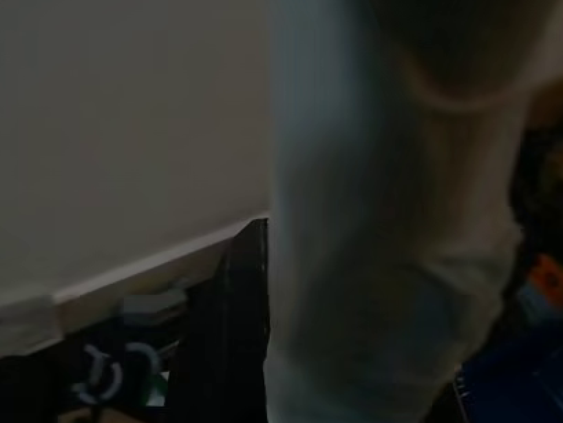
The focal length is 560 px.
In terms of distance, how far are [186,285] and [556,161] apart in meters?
0.444

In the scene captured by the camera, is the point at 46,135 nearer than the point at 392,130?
No

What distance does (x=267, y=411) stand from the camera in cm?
6.3

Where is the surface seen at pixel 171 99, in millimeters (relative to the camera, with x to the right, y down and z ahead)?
(-95, -94, 464)

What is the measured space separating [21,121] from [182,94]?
129mm

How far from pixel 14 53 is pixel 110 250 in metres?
0.268

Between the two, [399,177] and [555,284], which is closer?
[399,177]

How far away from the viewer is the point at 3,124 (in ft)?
1.335

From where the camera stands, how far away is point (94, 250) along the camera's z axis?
0.576m

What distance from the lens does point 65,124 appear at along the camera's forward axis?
0.433 meters

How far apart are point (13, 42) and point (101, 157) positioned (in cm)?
13.6

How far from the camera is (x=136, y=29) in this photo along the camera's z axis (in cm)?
39.7

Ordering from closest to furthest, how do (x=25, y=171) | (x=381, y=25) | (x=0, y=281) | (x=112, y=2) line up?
1. (x=381, y=25)
2. (x=112, y=2)
3. (x=25, y=171)
4. (x=0, y=281)

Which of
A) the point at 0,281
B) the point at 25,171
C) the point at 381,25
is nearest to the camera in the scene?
the point at 381,25

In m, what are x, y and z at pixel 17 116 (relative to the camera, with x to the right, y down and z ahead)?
(-0.199, -0.071, 0.407)

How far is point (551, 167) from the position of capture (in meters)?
0.606

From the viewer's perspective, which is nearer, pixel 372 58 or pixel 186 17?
pixel 372 58

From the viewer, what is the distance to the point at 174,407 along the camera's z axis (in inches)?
2.67

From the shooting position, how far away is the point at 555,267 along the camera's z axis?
59.7 centimetres

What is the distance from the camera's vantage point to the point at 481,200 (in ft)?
0.169

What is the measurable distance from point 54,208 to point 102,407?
24.8 centimetres

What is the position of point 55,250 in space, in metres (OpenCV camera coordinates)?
(-0.226, 0.038, 0.546)

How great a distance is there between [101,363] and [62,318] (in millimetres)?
67
